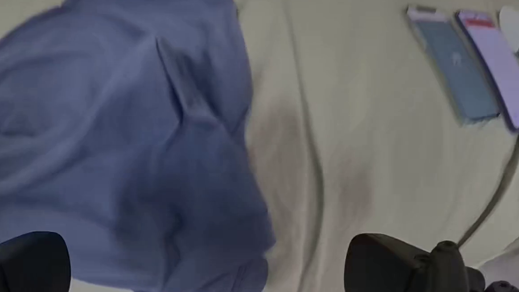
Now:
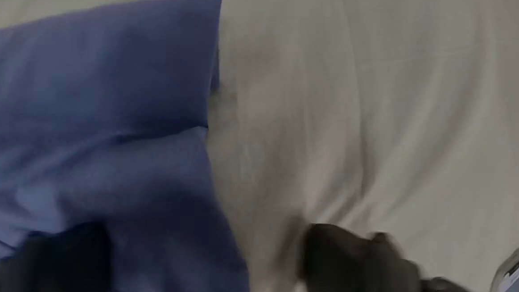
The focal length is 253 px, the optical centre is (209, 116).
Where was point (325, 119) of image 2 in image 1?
out of view
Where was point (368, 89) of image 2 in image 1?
out of view
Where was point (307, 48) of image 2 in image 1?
out of view
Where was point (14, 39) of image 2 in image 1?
out of view
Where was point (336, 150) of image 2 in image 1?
out of view
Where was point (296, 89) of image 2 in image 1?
out of view
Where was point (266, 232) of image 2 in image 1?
out of view
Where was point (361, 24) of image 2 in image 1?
out of view
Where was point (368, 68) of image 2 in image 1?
out of view
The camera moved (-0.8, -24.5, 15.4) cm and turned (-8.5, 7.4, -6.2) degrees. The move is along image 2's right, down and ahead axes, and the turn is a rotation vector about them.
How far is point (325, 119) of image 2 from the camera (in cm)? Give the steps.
In image 1: out of view, so can't triangulate
Estimated depth ≈ 10.8 cm
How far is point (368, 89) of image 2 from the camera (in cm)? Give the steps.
In image 1: out of view, so can't triangulate
Estimated depth ≈ 11.2 cm
